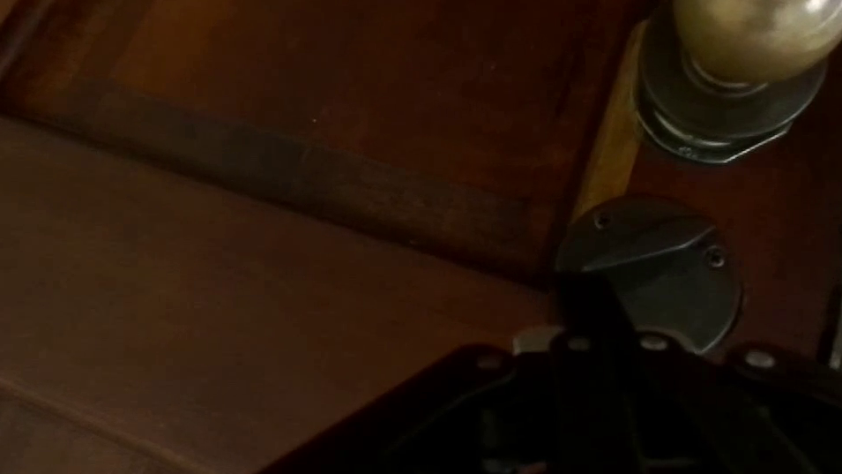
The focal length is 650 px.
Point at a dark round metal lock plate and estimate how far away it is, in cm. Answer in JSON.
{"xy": [665, 272], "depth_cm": 21.7}
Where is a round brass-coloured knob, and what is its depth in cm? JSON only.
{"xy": [754, 11], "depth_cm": 18.5}
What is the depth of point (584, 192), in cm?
25.1
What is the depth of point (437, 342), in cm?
22.9
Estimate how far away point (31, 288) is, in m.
0.258
